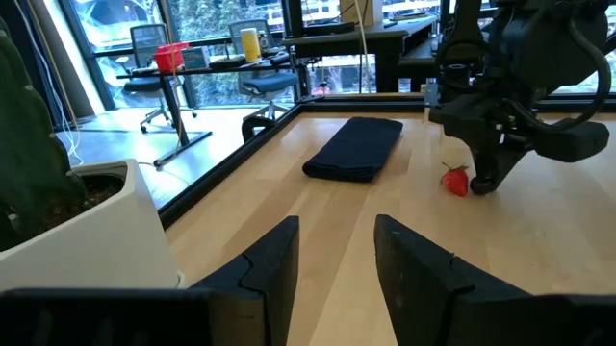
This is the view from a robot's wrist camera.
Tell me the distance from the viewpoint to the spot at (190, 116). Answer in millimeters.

3656 mm from the camera.

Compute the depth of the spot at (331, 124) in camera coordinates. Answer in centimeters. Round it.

Roughly 70 cm.

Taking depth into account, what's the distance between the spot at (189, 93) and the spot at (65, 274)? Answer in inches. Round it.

The distance is about 147 in.

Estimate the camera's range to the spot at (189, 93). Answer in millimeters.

3561 mm, roughly.

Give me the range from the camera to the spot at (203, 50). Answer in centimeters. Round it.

Estimated at 204 cm.

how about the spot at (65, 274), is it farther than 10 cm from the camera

Yes

